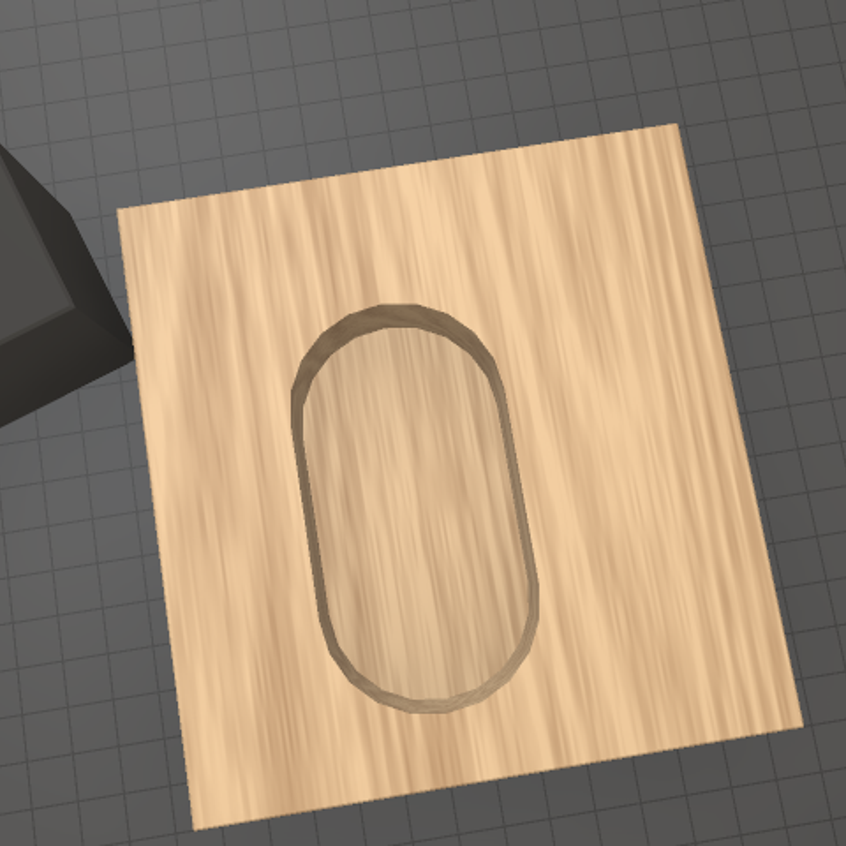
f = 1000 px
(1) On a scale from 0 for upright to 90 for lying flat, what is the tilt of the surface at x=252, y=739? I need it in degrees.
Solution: 90°.
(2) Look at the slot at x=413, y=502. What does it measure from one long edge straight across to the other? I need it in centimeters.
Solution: 5 cm.
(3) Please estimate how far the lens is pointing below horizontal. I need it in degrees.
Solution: 82°.
